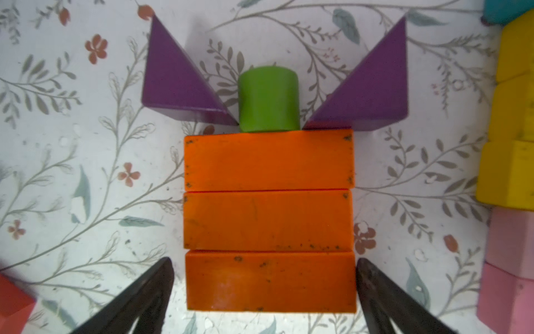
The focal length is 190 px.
Lining up the fingers on the lime-green cylinder means moving them 0.0 inches right and 2.8 inches up.
Only counting the approach direction, the lime-green cylinder is forward of the fingertip plane by 1.4 inches.
